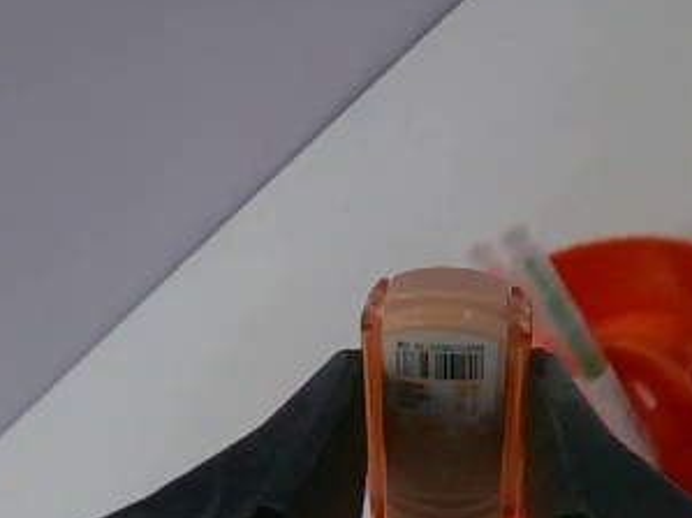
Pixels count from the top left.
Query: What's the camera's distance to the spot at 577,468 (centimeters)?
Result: Approx. 9.2 centimeters
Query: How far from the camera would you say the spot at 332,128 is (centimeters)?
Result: Approx. 48.7 centimeters
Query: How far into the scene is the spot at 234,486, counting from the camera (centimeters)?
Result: Approx. 9.2 centimeters
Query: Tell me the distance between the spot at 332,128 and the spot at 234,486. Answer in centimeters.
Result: Approx. 40.6 centimeters
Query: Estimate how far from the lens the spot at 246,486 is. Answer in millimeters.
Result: Approx. 92 millimeters
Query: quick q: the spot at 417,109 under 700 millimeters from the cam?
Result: Yep
